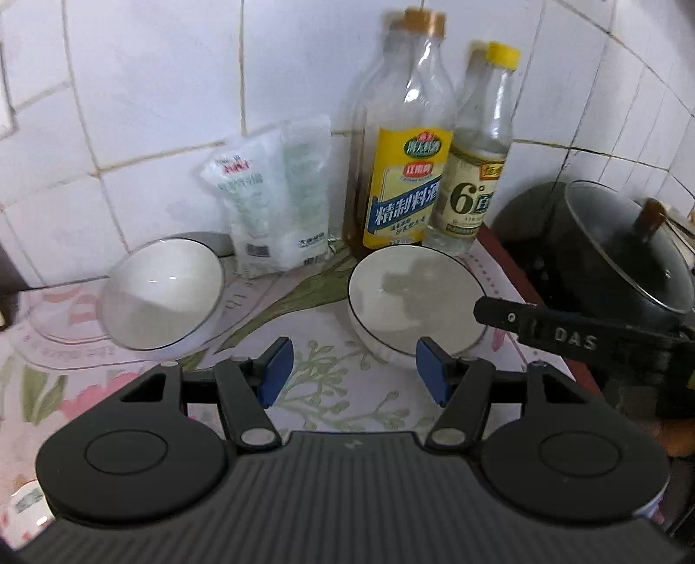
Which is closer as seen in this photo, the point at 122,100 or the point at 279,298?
the point at 122,100

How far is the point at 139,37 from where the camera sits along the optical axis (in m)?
0.161

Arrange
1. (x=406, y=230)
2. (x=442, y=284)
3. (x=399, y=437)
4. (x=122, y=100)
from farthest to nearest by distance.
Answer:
(x=406, y=230) → (x=442, y=284) → (x=122, y=100) → (x=399, y=437)

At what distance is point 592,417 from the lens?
55 millimetres

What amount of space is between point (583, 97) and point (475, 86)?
8.80 inches

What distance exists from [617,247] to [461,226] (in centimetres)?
25.8

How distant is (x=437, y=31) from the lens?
197 mm

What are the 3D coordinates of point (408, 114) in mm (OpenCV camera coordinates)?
(47, -124, 240)

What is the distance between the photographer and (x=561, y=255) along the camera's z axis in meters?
0.328

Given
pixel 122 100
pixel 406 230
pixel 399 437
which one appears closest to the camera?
pixel 399 437

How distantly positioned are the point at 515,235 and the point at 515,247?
0.022 meters

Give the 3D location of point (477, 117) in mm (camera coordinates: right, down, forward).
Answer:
(125, -148, 278)

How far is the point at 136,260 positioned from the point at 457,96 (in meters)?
0.352

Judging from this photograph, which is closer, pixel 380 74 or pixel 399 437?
pixel 399 437

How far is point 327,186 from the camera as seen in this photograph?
0.983ft

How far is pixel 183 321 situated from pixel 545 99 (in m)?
0.489

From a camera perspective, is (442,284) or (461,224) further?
(461,224)

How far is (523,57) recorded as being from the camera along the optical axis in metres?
0.267

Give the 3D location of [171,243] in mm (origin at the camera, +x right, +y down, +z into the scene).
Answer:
(-167, -23, 271)

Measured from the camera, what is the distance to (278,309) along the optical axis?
0.302m

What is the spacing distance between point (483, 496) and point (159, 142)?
1.022ft

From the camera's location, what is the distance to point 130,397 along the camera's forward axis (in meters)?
0.068

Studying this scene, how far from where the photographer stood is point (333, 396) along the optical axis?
25.2cm
